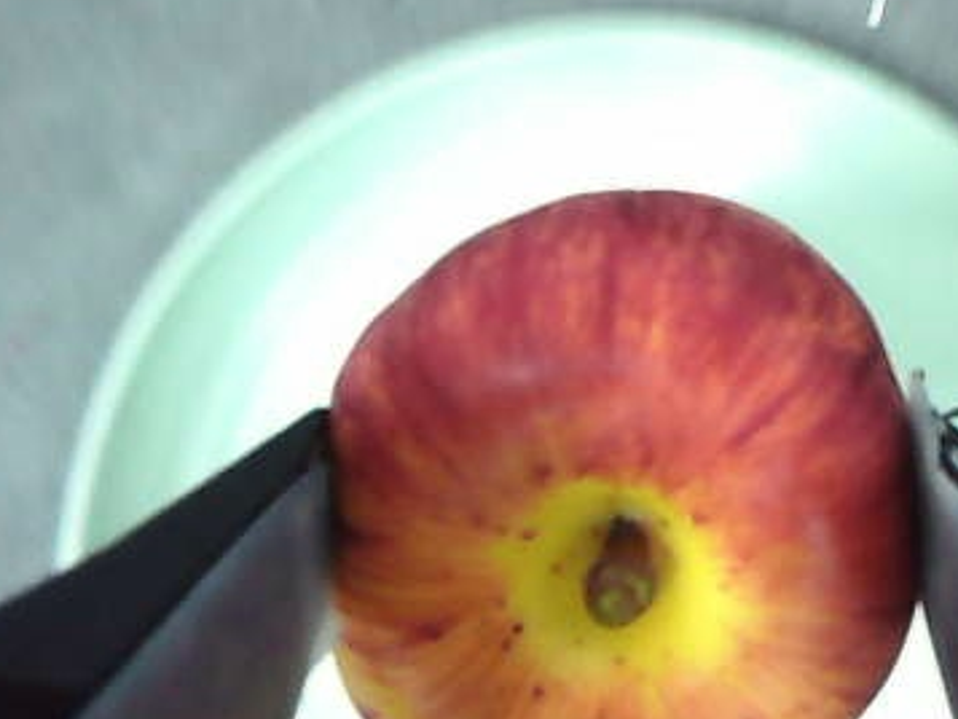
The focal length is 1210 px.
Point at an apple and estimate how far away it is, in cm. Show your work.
Location: (623, 470)
Opposite edges: (340, 518), (911, 492)
Size in the image = √((911 − 340)² + (518 − 492)²) = 572 px
True size ≈ 5.7 cm
Depth = focal length × true size ÷ size in the image = 1210 × 5.7 ÷ 572 = 12.1 cm
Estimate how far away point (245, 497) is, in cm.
10.5
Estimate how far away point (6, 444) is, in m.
0.252
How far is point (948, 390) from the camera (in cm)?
24.3
